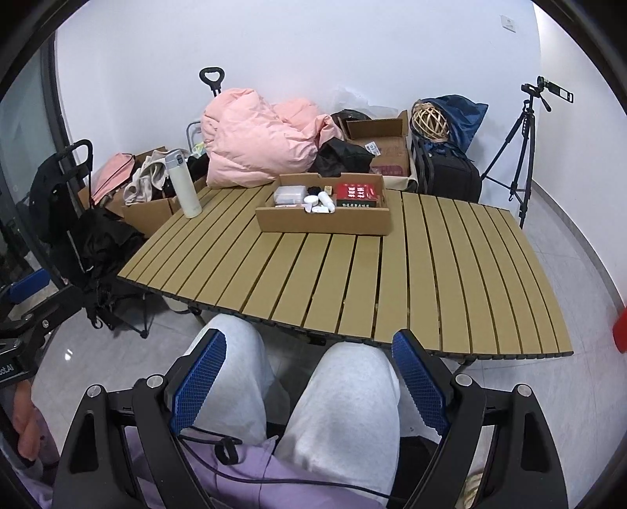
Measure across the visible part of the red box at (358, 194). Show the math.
Physical size ≈ 10.9 cm
Opposite edges: (336, 194), (377, 195)
Apparent size = √((377 - 336)² + (195 - 194)²) = 41 px
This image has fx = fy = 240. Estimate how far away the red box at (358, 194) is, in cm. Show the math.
Depth = focal length · physical size / apparent size = 240 · 10.9 / 41 = 63.8 cm
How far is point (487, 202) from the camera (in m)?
1.070
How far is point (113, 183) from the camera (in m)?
1.113
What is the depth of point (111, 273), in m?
0.795
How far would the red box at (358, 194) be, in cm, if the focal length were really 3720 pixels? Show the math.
Depth = focal length · physical size / apparent size = 3720 · 10.9 / 41 = 989.0 cm
